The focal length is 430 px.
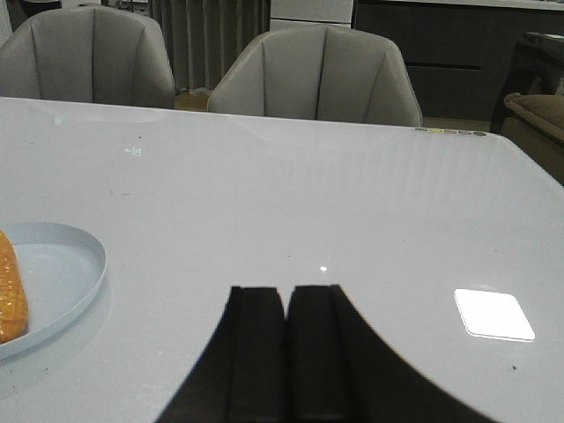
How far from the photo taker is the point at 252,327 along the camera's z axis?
0.316 feet

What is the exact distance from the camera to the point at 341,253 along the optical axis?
460mm

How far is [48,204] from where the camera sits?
0.52 metres

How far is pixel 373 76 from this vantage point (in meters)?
0.99

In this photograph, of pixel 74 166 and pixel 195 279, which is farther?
pixel 74 166

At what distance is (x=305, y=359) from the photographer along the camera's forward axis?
8.8 cm

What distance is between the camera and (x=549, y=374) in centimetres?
32.9

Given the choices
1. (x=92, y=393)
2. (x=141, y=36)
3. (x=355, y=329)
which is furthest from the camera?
(x=141, y=36)

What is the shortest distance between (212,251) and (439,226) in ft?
0.89

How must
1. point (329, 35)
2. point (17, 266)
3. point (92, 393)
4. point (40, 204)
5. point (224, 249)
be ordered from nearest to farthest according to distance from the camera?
point (92, 393) → point (17, 266) → point (224, 249) → point (40, 204) → point (329, 35)

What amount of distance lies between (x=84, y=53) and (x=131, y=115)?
0.43m

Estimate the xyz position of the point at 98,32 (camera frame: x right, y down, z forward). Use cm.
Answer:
(-47.5, -44.4, 114.8)

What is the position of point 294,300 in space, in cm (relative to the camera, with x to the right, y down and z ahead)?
(0.4, 2.5, 10.8)

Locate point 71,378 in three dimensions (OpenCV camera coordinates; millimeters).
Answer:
(-144, 123, 305)

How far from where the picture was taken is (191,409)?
71mm

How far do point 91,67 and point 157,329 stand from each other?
3.358 ft

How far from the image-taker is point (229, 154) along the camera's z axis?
2.288 feet

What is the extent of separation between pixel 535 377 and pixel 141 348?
29.6 cm

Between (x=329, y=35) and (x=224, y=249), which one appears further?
(x=329, y=35)

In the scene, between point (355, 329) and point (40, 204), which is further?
point (40, 204)

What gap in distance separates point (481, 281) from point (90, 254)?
0.39m

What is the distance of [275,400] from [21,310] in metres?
0.32

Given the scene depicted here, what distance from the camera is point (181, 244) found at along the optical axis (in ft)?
1.51
